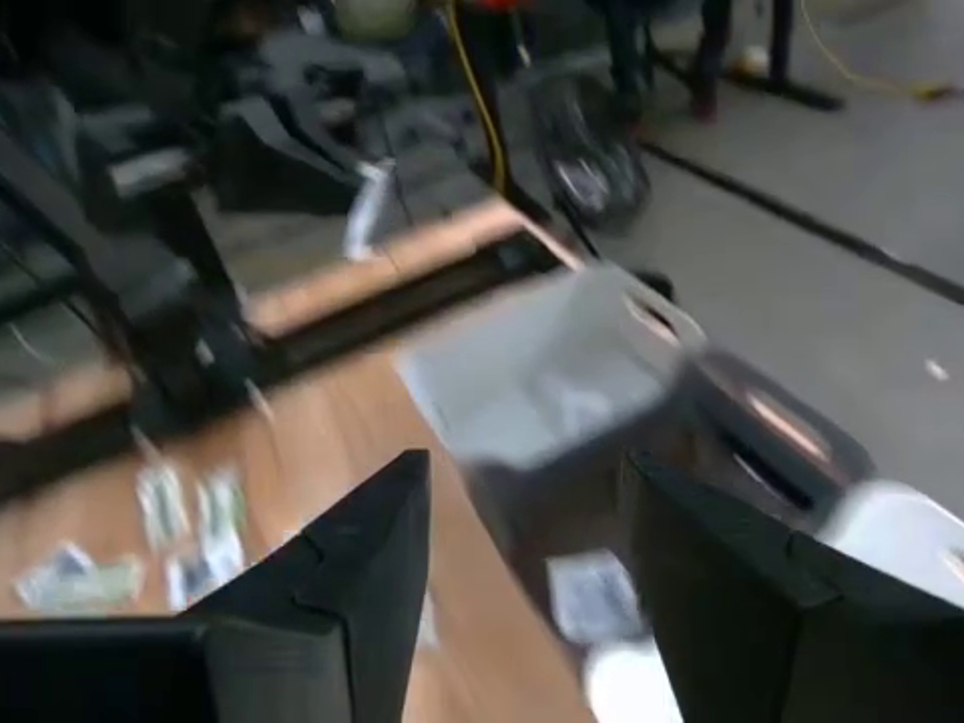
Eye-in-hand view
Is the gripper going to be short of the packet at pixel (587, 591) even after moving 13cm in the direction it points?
Yes
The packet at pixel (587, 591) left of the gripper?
No
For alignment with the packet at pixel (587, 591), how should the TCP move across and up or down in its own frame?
Right: 5.9cm, then down: 21.5cm
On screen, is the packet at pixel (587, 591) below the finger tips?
Yes
